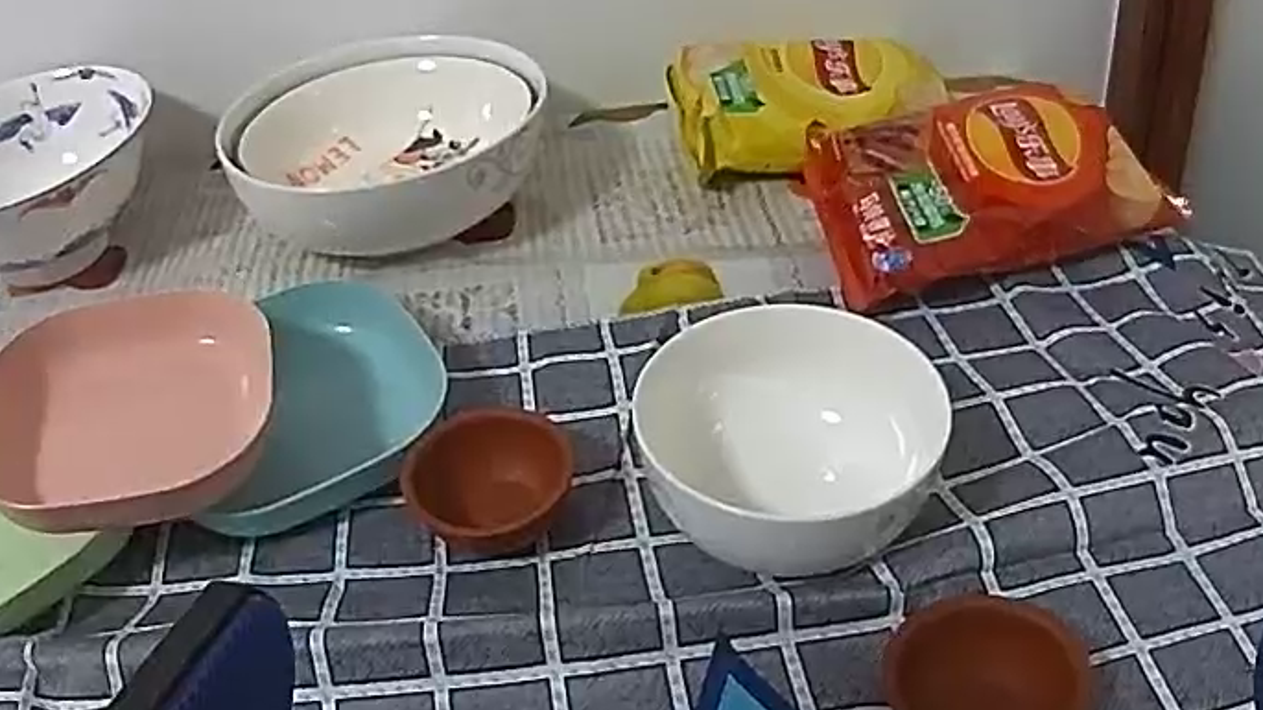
### To get to the teal plate at (358, 384), must the white bowl at (788, 434) move right or left in the picture?
[A] right
[B] left
B

### Is the white bowl at (788, 434) narrow enough to fit between fingers that open to 17 centimeters?
[A] No
[B] Yes
B

